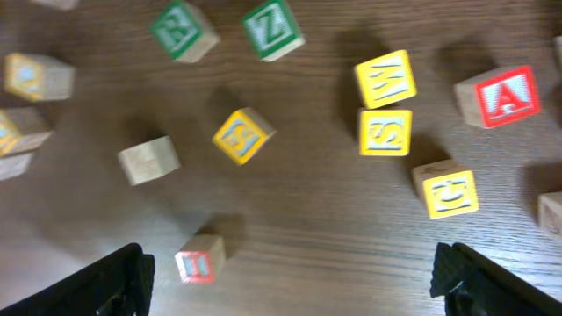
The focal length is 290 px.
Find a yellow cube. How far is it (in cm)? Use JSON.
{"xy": [385, 78], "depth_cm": 18.2}
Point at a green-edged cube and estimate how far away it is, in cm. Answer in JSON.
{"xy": [182, 30], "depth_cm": 19.9}
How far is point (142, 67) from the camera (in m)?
0.244
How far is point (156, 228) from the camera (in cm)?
28.4
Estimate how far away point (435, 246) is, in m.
0.235
